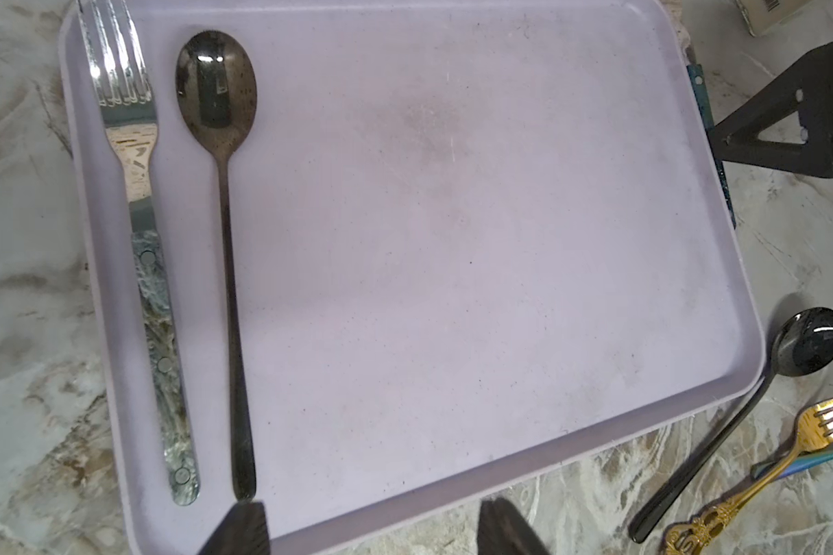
Of the dark spoon and the lilac tray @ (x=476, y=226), which do my fingertips lie closer to?
dark spoon
Where do I need to move, side to side and up and down, to be pointing at the silver fork (cm)? Leave out the unit. Use signs: + is right and up.
(-10.8, 0.1)
how far forward must the claw go to be level with the silver fork
[cm] Leave out the unit.
13.0
